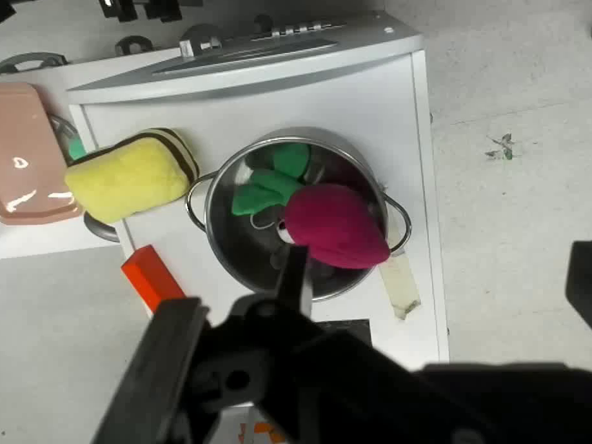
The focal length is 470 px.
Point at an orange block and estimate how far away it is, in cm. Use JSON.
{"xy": [146, 272], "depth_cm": 36.9}
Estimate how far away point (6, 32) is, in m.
1.118
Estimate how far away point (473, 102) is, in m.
1.113
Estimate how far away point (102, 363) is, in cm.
150.8
